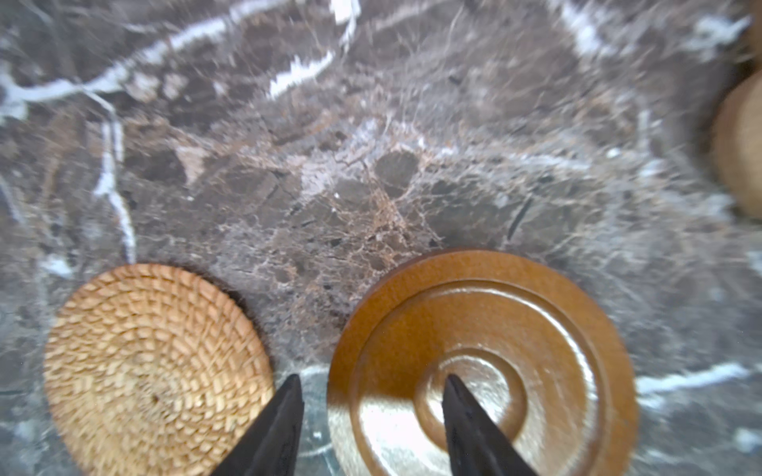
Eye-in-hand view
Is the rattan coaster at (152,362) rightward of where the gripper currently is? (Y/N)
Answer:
N
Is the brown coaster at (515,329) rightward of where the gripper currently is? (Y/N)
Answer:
Y
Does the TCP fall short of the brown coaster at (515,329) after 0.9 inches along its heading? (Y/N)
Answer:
N
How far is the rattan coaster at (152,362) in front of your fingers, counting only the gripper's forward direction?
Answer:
0.8 inches
